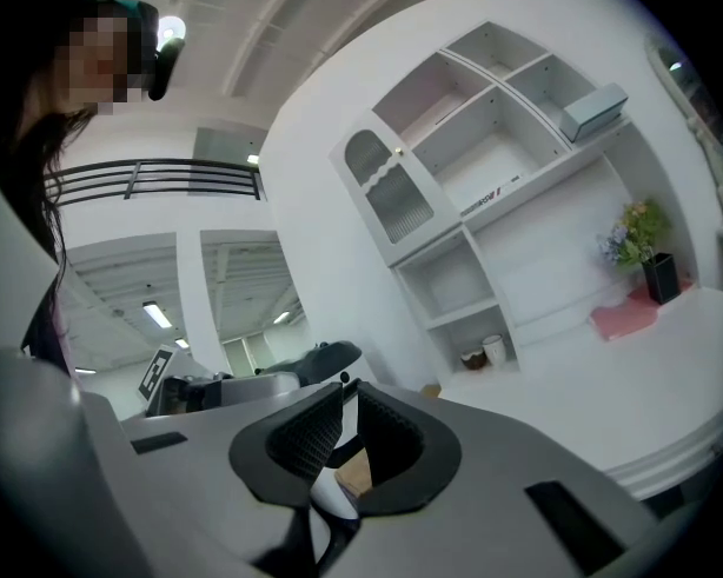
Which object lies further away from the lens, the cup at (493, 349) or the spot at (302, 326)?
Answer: the spot at (302, 326)
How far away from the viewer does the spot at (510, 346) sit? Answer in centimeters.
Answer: 58.9 cm
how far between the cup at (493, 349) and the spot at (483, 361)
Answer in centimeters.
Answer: 8.2 cm
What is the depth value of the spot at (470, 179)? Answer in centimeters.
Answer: 63.2 cm
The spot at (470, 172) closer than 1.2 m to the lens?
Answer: yes
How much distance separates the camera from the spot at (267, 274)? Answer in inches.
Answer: 116.5 in
